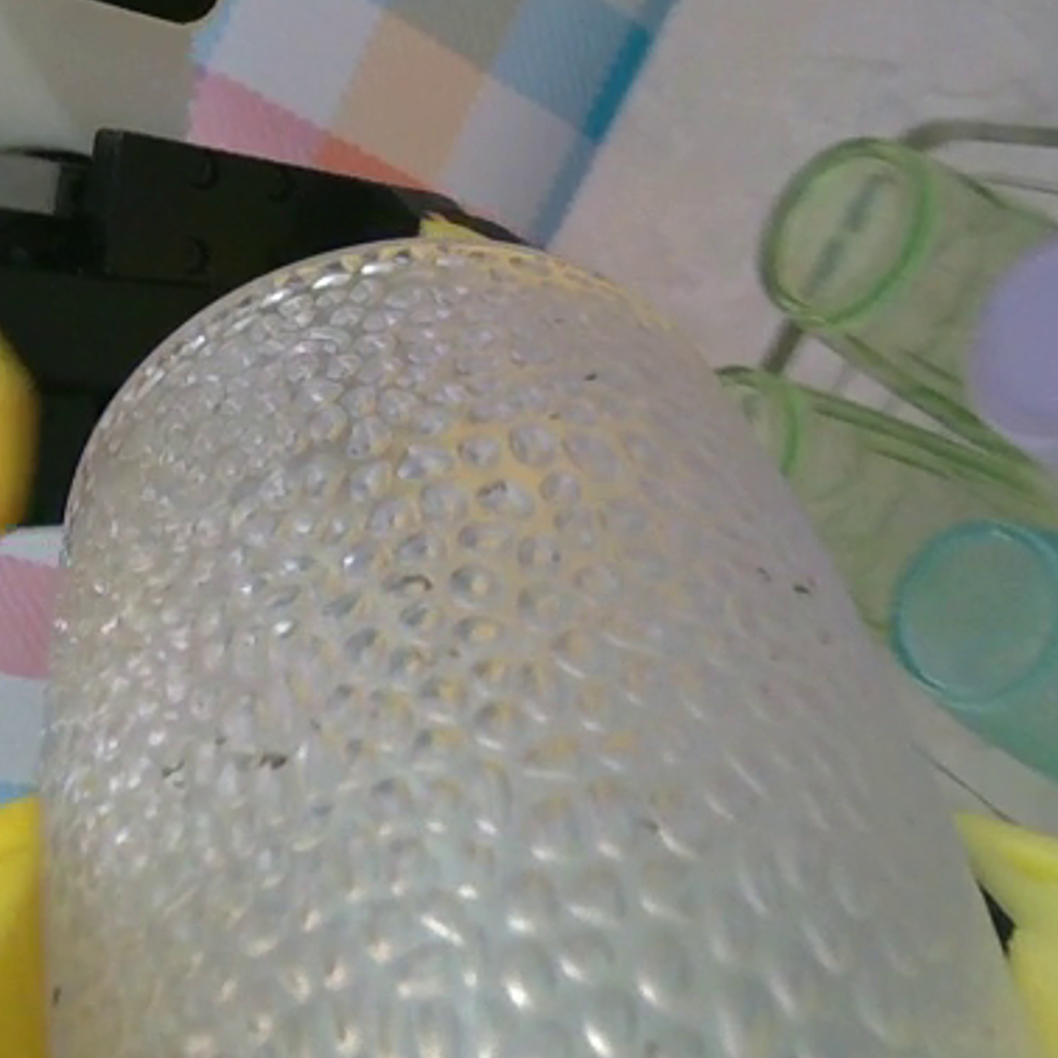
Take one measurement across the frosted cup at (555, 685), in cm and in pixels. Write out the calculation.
Actual span: about 6.1 cm
Edges: (51, 685), (888, 685)
Span in pixels = 888 - 51 = 837 px
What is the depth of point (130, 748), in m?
0.072
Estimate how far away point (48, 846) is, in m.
0.077
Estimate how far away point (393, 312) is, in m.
0.087
